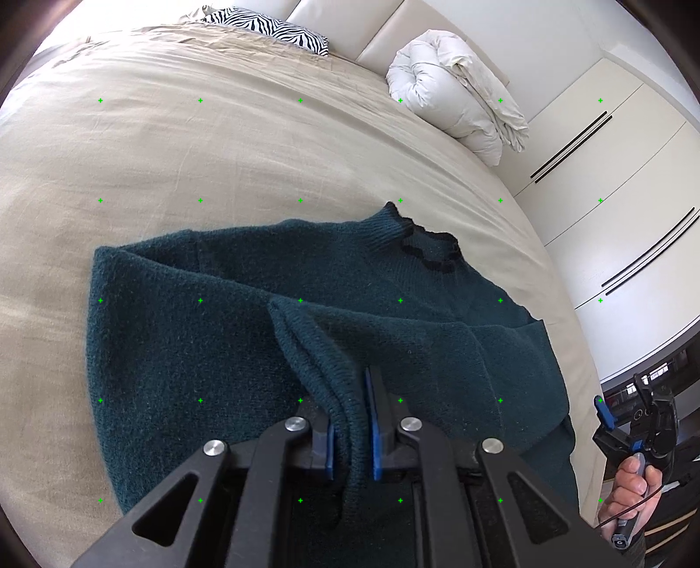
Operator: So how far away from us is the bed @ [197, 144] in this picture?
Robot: 0.158 m
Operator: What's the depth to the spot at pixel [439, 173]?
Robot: 0.461 m
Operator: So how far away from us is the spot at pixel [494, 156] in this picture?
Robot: 1.020 m
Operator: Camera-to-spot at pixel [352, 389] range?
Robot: 0.098 m
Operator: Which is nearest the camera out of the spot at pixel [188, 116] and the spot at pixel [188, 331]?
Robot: The spot at pixel [188, 331]
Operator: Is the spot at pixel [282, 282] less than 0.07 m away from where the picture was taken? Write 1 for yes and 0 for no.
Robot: 0
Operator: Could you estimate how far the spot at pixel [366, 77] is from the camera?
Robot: 0.854 m
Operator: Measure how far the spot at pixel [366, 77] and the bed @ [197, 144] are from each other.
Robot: 1.114 m
